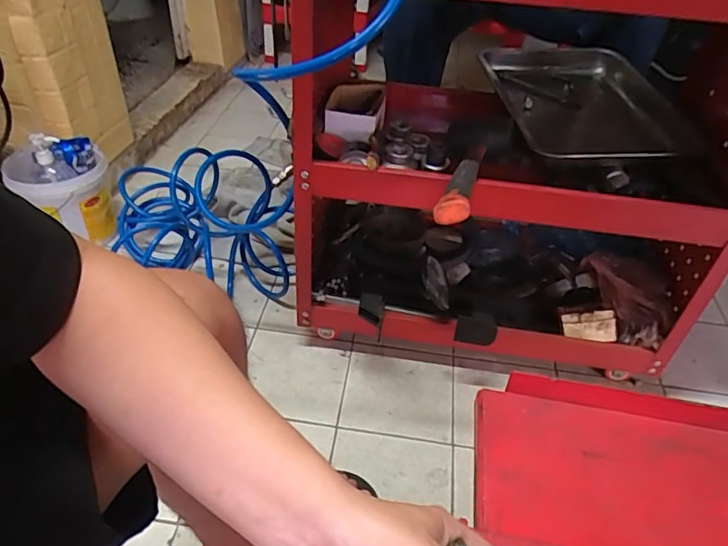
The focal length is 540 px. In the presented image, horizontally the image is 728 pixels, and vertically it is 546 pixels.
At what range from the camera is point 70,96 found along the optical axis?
121.6 centimetres

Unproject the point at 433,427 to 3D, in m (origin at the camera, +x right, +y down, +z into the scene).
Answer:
(0.120, 0.265, 0.927)

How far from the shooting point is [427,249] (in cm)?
110.3

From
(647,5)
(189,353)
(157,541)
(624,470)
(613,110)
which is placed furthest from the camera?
(613,110)

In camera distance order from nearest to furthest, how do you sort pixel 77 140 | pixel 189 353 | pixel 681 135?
1. pixel 189 353
2. pixel 681 135
3. pixel 77 140

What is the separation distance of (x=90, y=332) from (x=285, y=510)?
0.506 feet

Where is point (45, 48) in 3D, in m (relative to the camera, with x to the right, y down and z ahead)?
(-0.642, -0.453, 1.085)

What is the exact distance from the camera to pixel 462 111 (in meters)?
1.103

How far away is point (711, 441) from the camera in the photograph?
0.577m

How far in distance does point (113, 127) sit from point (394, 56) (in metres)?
0.748

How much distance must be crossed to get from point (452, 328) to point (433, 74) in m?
0.722

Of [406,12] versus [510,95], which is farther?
[406,12]

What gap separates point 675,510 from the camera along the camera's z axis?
50.5 cm

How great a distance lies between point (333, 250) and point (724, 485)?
2.451 ft

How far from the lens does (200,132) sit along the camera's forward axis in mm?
1755

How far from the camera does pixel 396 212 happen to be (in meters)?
1.200

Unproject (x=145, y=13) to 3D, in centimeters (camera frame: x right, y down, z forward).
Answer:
(-88.5, -105.2, 218.0)

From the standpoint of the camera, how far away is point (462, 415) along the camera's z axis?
937 mm

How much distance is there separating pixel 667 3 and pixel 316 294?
25.96 inches

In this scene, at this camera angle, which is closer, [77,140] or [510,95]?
[510,95]

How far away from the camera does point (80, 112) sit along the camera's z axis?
123.7 centimetres

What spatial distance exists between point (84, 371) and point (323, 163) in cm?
52.2

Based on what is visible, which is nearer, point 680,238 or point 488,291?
point 680,238
